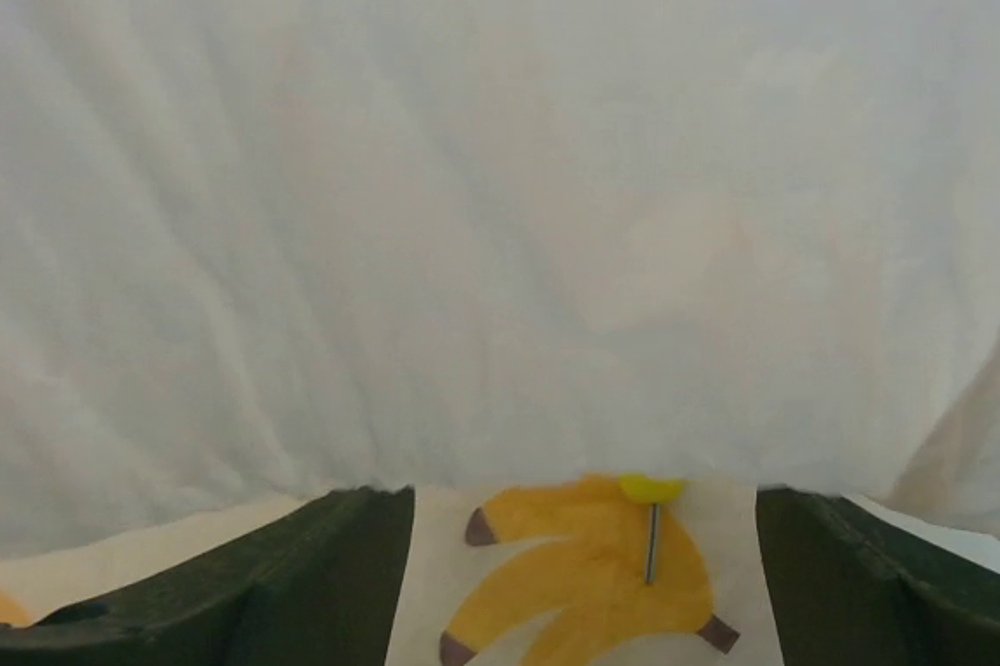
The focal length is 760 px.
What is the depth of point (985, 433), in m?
0.169
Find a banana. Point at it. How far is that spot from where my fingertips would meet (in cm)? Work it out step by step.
Where the fingertips would meet: pixel (582, 477), depth ≈ 14.9 cm
Banana: pixel (574, 578), depth ≈ 16.6 cm
Ahead = object depth − fingertip depth = 16.6 − 14.9 = 1.7 cm
Right of the fingertips ≈ -0.2 cm
Down from the fingertips ≈ 2.4 cm
Distance = √(ahead² + right² + down²) = √(1.7² + (-0.2)² + 2.4²) = 2.9 cm
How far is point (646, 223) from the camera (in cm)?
18.2
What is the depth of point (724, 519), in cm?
16.7
